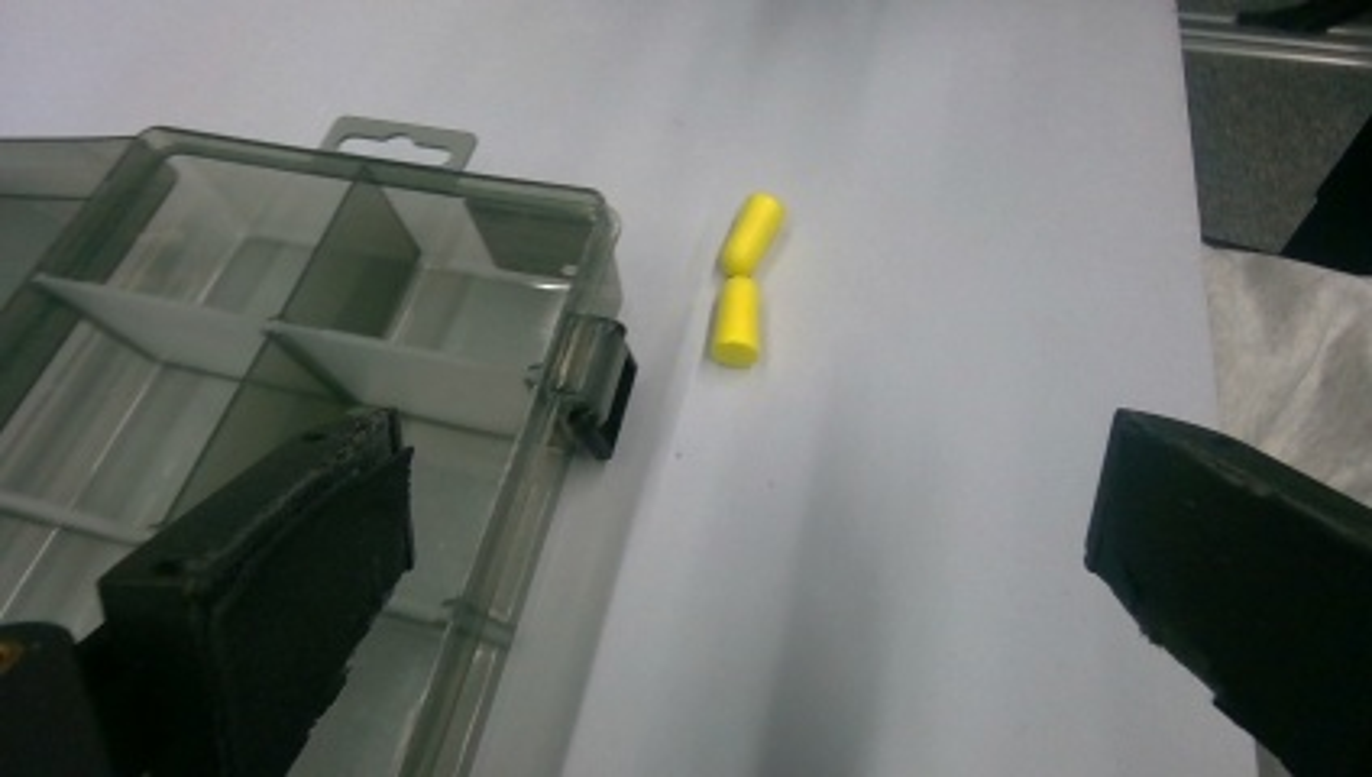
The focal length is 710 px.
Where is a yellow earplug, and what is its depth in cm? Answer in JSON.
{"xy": [758, 218], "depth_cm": 19.9}
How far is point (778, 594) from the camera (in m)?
0.166
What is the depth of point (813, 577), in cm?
16.7
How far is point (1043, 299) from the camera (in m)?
0.195
